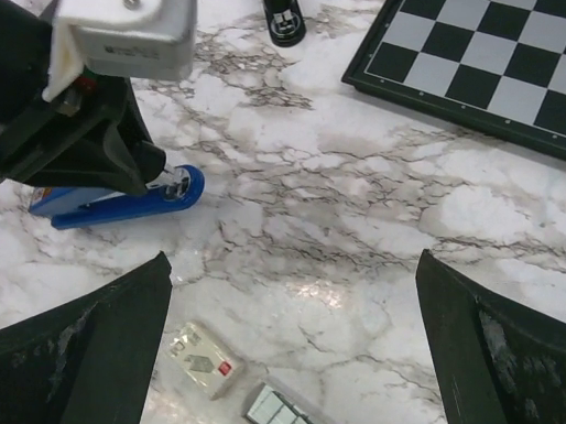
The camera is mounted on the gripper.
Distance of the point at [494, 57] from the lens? 0.345m
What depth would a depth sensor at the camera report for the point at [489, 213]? 0.324m
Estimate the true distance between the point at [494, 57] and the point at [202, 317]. 0.320m
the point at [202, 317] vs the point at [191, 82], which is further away The point at [191, 82]
